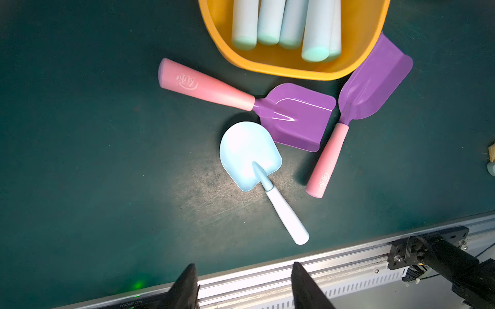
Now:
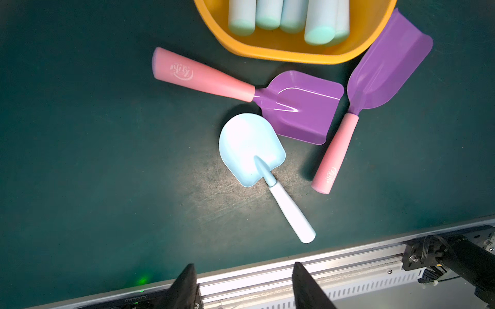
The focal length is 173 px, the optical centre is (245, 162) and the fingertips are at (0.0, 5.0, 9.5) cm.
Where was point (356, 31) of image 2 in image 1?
[347, 51]
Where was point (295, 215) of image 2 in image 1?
[290, 218]
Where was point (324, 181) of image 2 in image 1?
[318, 186]
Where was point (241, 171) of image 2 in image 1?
[239, 176]
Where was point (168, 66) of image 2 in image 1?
[174, 76]
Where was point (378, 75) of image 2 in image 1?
[366, 89]
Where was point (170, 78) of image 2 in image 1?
[175, 87]
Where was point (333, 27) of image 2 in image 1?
[327, 47]
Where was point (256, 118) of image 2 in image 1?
[255, 127]
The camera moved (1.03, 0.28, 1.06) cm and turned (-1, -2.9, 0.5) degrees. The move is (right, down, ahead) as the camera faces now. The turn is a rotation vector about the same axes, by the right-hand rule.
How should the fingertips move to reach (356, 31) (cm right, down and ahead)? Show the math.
Same point in image 1: (347, 51)
Lens distortion: small
Without the rotation = (347, 51) rotated by (1, 2.9, -0.5) degrees = (359, 42)
Parallax in y = 42 - 31 = 11 px
Pixels from centre = 42 - 162 = -120 px
Depth = (focal length * move down - pixels from centre * move ahead) / parallax = (173 * 0.28 - (-120) * 1.06) / 11 = (48.44 - (-127.2)) / 11 = 175.64 / 11 = 16.0 cm
Right of the camera ~ 10.3 cm
Down from the camera ~ -11.4 cm
Offset = (right, down, depth) - fingertips = (10.3, -11.4, 16.0) - (0.0, 5.0, 9.5) = (10.3, -16.4, 6.5) cm
Between the fingers? no
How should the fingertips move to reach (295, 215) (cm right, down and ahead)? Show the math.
Same point in image 1: (290, 218)
Lens distortion: small
Without the rotation = (290, 218) rotated by (1, 2.9, -0.5) degrees = (300, 215)
Parallax in x = 300 - 295 = 5 px, too small to triangulate
Estimated depth ~ 25.6 cm
Right of the camera ~ 7.4 cm
Down from the camera ~ 7.3 cm
Offset = (right, down, depth) - fingertips = (7.4, 7.3, 25.6) - (0.0, 5.0, 9.5) = (7.4, 2.3, 16.1) cm
Between the fingers? no
